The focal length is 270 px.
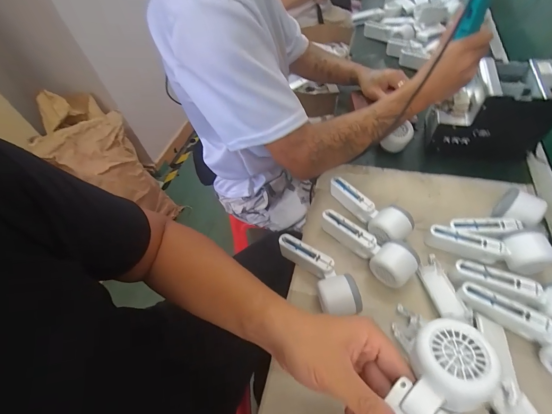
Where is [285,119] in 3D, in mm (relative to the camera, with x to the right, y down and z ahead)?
(15, -146, 452)

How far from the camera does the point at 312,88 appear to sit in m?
1.104

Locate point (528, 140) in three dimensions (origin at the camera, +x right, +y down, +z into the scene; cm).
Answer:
(50.5, -13.2, 54.3)

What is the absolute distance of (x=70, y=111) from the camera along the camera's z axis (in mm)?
1188

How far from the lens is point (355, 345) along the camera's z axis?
0.243 metres

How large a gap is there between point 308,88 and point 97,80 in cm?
101.3

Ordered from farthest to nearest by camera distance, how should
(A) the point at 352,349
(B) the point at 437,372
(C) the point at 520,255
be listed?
(C) the point at 520,255, (A) the point at 352,349, (B) the point at 437,372

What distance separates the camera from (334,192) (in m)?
0.530

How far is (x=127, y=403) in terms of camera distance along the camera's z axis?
0.375 m

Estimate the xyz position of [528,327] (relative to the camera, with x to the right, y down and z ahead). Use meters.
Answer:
(0.330, 0.157, 0.355)

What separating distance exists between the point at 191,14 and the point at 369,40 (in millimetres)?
749

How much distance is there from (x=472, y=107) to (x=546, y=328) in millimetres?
410

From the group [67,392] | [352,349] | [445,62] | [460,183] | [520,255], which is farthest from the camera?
[460,183]

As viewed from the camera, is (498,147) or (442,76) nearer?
(442,76)

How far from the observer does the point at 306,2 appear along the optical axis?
1.196 meters

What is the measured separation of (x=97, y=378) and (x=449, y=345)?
439mm

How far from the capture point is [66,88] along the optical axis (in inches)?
52.55

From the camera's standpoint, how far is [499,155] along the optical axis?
0.572 metres

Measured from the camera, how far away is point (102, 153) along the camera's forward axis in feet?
3.423

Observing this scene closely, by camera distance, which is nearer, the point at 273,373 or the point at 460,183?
the point at 273,373

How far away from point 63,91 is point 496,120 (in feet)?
5.720

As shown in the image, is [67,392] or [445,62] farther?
[445,62]

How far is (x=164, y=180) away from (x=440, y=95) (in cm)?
146.1
